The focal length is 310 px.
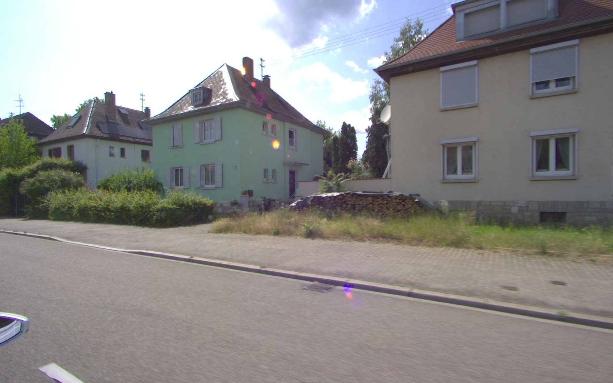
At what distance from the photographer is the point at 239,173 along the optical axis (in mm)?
19905

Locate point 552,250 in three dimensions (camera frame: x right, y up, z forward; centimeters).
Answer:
(597, -123, 762)

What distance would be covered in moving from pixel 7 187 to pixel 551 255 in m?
34.0

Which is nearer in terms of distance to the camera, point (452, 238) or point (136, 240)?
point (452, 238)

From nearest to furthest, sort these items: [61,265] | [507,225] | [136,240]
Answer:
[61,265], [136,240], [507,225]

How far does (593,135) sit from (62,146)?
40676 mm

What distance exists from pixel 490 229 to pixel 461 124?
4981 millimetres

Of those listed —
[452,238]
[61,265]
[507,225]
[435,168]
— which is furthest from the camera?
[435,168]

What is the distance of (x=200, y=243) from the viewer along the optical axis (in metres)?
9.90

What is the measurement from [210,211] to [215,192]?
3.95 metres

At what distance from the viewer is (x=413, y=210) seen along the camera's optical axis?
11470 mm

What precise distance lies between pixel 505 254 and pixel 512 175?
20.6 feet

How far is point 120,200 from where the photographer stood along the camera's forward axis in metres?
17.2

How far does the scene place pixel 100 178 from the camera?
30.1m

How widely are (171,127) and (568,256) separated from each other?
23490 mm

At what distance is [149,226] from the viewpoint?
48.8 feet

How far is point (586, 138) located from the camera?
1121 cm

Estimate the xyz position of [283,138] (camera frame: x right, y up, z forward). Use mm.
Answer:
(-1776, 4252, 23807)

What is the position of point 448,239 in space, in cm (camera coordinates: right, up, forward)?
(389, -111, 864)

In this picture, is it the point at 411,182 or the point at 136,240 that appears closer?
the point at 136,240

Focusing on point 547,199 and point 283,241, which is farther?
point 547,199

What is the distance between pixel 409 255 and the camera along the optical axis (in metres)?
7.50

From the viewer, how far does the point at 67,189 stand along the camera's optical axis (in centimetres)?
2315
